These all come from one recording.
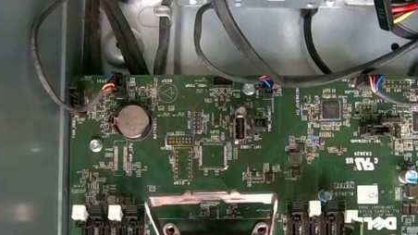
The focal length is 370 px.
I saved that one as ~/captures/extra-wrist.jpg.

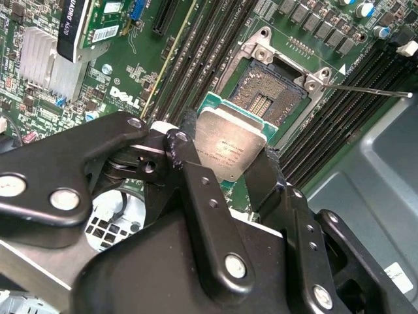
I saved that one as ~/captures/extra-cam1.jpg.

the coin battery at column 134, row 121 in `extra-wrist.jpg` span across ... 0.9 inches
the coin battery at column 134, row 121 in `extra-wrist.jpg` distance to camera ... 8.7 inches
